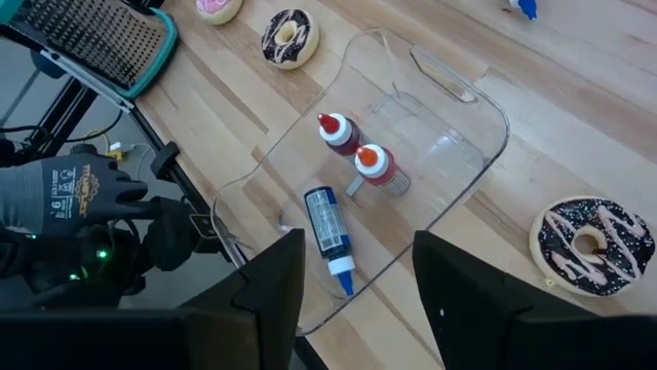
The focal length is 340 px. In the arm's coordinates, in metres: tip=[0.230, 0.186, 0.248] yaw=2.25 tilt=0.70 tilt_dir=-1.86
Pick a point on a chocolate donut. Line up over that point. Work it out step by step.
Chocolate donut: at (596, 273)
Where the gripper would land: (450, 251)
Error right in the picture ≈ 0.114 m
Error up in the picture ≈ -0.018 m
Picture right, in the arm's axes = (cos(yaw), sin(yaw)) = (cos(2.25), sin(2.25)) = (-0.628, 0.778)
Picture up, in the arm's axes = (-sin(yaw), cos(yaw)) = (-0.778, -0.628)
Move = error right × picture right + error up × picture up = 0.114 × (-0.628, 0.778) + (-0.018) × (-0.778, -0.628) = (-0.058, 0.100) m
New position = tip + move = (0.230, 0.186) + (-0.058, 0.100) = (0.172, 0.286) m
Distance to move = √((-0.058)² + 0.100²) = 0.116 m
Lined up before moving (within 0.02 m)? 0.116 ≥ 0.02, so no
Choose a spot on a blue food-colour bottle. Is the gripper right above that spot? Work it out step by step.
Blue food-colour bottle: at (326, 220)
Where the gripper would land: (450, 251)
Error right in the picture ≈ -0.122 m
Error up in the picture ≈ 0.034 m
Picture right, in the arm's axes = (cos(yaw), sin(yaw)) = (cos(2.25), sin(2.25)) = (-0.628, 0.778)
Picture up, in the arm's axes = (-sin(yaw), cos(yaw)) = (-0.778, -0.628)
Move = error right × picture right + error up × picture up = -0.122 × (-0.628, 0.778) + 0.034 × (-0.778, -0.628) = (0.050, -0.116) m
New position = tip + move = (0.230, 0.186) + (0.050, -0.116) = (0.280, 0.070) m
Distance to move = √(0.050² + (-0.116)²) = 0.126 m
Lined up (within 0.02 m)? 0.126 ≥ 0.02, so no
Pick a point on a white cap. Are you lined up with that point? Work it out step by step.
White cap: at (341, 265)
Where the gripper would land: (450, 251)
Error right in the picture ≈ -0.108 m
Error up in the picture ≈ -0.014 m
Picture right, in the arm's axes = (cos(yaw), sin(yaw)) = (cos(2.25), sin(2.25)) = (-0.628, 0.778)
Picture up, in the arm's axes = (-sin(yaw), cos(yaw)) = (-0.778, -0.628)
Move = error right × picture right + error up × picture up = -0.108 × (-0.628, 0.778) + (-0.014) × (-0.778, -0.628) = (0.079, -0.075) m
New position = tip + move = (0.230, 0.186) + (0.079, -0.075) = (0.309, 0.111) m
Distance to move = √(0.079² + (-0.075)²) = 0.109 m
Lined up (within 0.02 m)? 0.109 ≥ 0.02, so no
